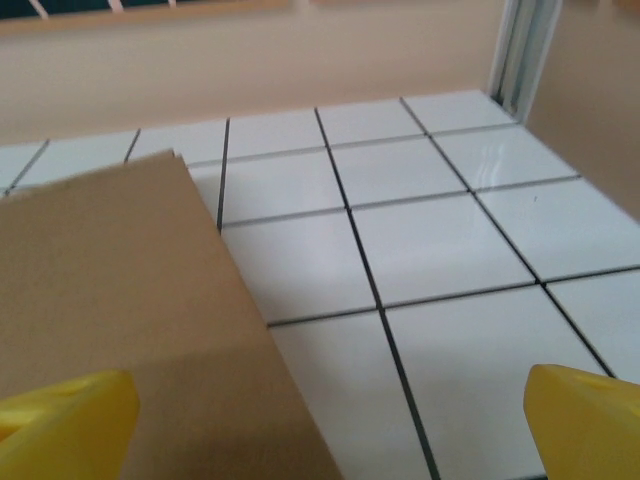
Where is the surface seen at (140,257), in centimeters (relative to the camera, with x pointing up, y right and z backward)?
(-0.7, -9.3, -20.3)

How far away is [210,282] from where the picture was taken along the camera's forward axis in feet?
0.607

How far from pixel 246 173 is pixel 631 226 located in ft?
0.984

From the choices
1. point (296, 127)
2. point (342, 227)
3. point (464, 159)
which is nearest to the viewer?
point (342, 227)

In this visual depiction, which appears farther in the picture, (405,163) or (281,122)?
(281,122)

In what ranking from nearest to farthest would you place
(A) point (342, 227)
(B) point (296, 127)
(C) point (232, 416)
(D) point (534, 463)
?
(C) point (232, 416) < (D) point (534, 463) < (A) point (342, 227) < (B) point (296, 127)

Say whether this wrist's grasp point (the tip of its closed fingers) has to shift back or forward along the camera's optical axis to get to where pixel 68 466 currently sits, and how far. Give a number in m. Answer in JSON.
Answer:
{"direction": "back", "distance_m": 0.022}

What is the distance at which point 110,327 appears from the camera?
0.173 m

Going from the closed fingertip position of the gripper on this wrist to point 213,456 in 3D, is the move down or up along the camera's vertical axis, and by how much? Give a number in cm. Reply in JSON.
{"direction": "down", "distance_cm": 3.4}

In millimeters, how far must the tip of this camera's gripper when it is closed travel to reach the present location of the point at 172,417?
75

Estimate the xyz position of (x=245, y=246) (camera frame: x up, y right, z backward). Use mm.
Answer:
(-2, -53, -282)

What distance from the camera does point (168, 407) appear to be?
14.1 centimetres

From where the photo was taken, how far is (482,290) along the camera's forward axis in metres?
0.238

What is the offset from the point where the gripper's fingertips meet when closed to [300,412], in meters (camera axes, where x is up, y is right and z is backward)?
(-0.023, -0.009, -0.042)

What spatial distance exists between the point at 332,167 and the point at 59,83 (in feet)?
1.065

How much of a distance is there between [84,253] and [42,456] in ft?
0.551

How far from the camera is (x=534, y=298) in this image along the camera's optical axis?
231 millimetres

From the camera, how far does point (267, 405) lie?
0.138 meters

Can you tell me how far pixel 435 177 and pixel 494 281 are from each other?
12.0cm

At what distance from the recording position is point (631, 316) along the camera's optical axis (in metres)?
0.217

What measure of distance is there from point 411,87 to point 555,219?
0.266 meters

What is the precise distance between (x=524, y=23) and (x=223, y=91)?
0.344 meters

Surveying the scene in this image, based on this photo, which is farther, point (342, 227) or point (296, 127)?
point (296, 127)

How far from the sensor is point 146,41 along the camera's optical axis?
1.361 ft

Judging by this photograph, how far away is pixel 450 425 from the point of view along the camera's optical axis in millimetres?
180

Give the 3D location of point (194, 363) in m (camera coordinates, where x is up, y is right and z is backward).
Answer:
(-0.047, -0.049, -0.154)
